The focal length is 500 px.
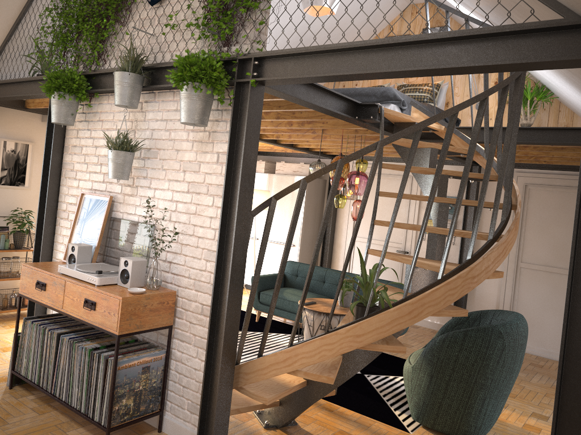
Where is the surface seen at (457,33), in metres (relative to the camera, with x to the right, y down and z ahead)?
(0.76, -0.74, 2.29)

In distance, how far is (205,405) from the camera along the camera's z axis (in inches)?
123

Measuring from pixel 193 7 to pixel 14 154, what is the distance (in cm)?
369

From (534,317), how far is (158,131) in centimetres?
529

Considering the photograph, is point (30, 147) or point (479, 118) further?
point (30, 147)

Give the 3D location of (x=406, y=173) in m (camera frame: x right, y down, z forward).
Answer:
(0.68, -0.13, 2.97)

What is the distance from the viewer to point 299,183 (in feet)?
10.2

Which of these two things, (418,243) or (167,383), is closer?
(418,243)

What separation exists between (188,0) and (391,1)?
471cm

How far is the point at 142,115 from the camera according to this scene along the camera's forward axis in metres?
3.78

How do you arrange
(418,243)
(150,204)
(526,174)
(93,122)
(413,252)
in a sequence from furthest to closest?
(413,252) → (526,174) → (93,122) → (150,204) → (418,243)

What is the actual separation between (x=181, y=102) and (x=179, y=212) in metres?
0.78

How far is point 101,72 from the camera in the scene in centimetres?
397

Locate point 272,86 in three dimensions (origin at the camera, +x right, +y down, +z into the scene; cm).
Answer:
(-12, -69, 318)

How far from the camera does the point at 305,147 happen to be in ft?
23.3

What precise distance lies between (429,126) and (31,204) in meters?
4.82

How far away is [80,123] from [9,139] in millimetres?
2247

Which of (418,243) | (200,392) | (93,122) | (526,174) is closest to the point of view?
(418,243)

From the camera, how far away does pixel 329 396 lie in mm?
3919

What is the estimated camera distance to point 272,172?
8.59 metres

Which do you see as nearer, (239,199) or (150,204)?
(239,199)

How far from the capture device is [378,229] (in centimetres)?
775

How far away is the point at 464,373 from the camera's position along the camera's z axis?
11.9 feet
